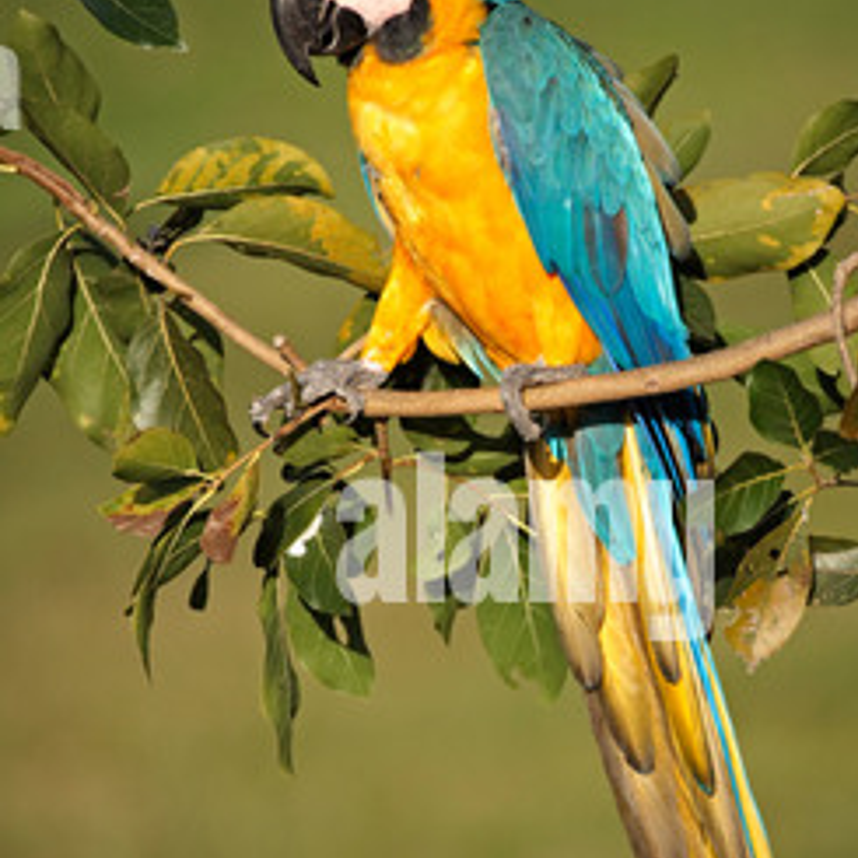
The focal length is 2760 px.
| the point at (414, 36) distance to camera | 1.48 m |
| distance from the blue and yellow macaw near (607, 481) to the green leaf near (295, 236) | 0.21 m |
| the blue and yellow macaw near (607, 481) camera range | 1.49 m |
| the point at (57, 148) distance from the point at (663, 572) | 0.39 m |
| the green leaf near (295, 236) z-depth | 1.42 m |
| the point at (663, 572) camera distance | 1.48 m |
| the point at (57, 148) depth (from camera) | 1.37 m |
